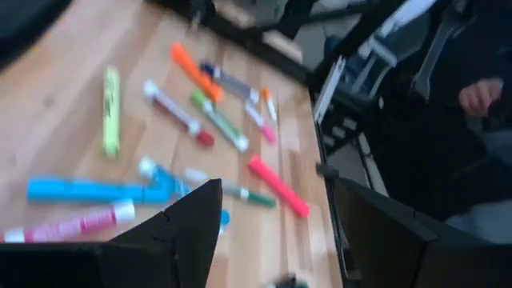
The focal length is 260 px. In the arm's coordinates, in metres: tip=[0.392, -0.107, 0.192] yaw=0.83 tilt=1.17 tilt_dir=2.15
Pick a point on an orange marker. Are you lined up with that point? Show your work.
Orange marker: pixel (180, 56)
Spot straight below the gripper: below the picture
Offset right in the picture ≈ -0.062 m
Offset up in the picture ≈ 0.345 m
Picture right, in the arm's axes = (cos(yaw), sin(yaw)) = (cos(0.83), sin(0.83)) = (0.675, 0.738)
Picture up, in the arm's axes = (-sin(yaw), cos(yaw)) = (-0.738, 0.675)
Move = offset right · picture right + offset up · picture up = -0.062 · (0.675, 0.738) + 0.345 · (-0.738, 0.675) = (-0.296, 0.187) m
Goal = tip + move = (0.392, -0.107) + (-0.296, 0.187) = (0.096, 0.080) m
Length of the move = √((-0.296)² + 0.187²) = 0.350 m
Lined up (within 0.02 m)? 0.350 ≥ 0.02, so no
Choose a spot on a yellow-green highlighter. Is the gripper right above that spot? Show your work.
Yellow-green highlighter: pixel (110, 89)
Spot straight below the gripper: below the picture
Offset right in the picture ≈ -0.120 m
Offset up in the picture ≈ 0.206 m
Picture right, in the arm's axes = (cos(yaw), sin(yaw)) = (cos(0.83), sin(0.83)) = (0.675, 0.738)
Picture up, in the arm's axes = (-sin(yaw), cos(yaw)) = (-0.738, 0.675)
Move = offset right · picture right + offset up · picture up = -0.120 · (0.675, 0.738) + 0.206 · (-0.738, 0.675) = (-0.233, 0.050) m
Goal = tip + move = (0.392, -0.107) + (-0.233, 0.050) = (0.159, -0.057) m
Length of the move = √((-0.233)² + 0.050²) = 0.238 m
Lined up (within 0.02 m)? 0.238 ≥ 0.02, so no
